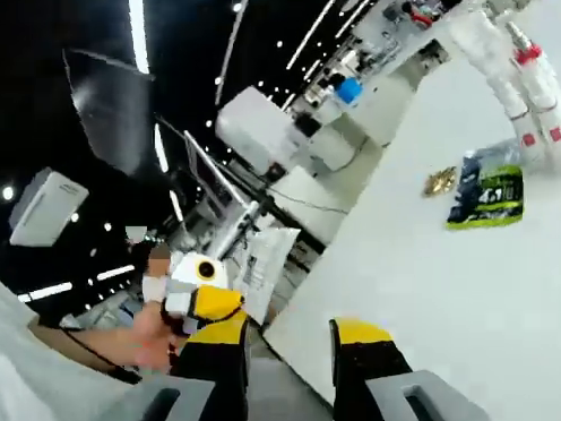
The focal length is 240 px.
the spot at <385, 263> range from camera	33.0 cm
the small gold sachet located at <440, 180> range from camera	34.1 cm
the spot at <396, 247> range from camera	33.4 cm
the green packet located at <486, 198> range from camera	22.0 cm
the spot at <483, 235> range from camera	20.1 cm
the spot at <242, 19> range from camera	270.8 cm
